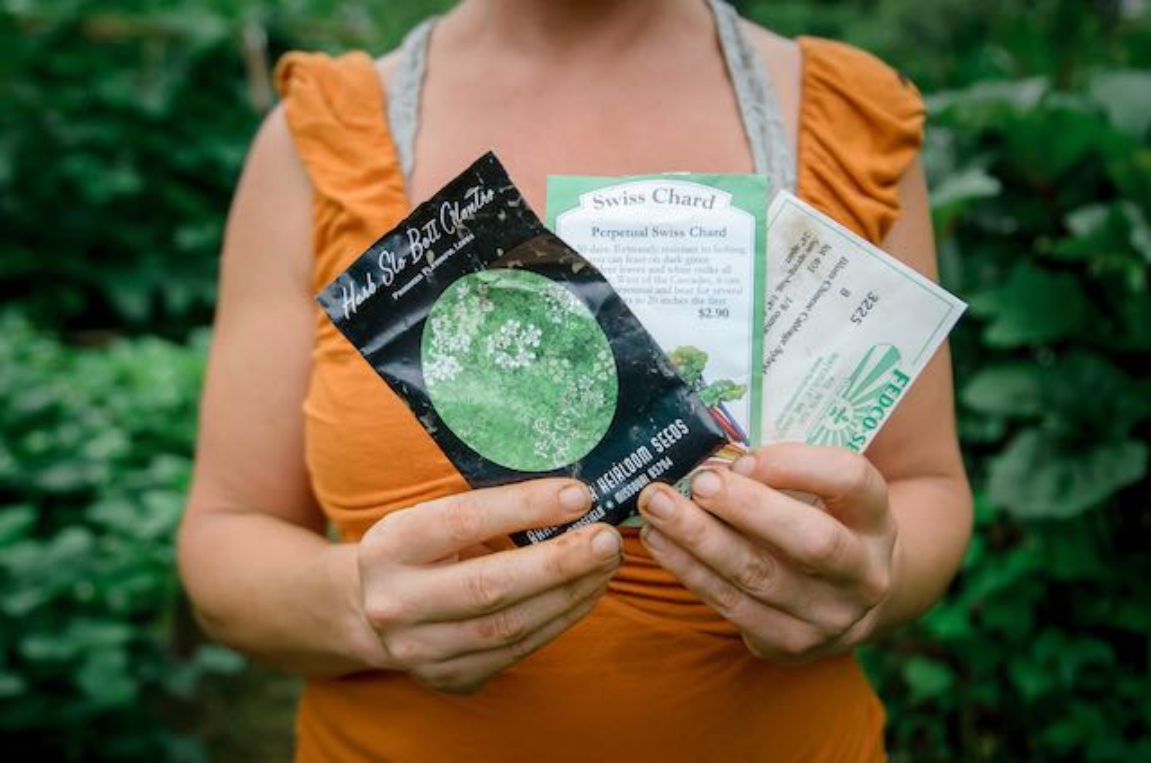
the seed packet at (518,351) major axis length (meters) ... 0.137
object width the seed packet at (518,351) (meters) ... 0.085
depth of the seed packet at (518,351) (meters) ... 0.587
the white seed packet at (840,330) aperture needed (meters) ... 0.074
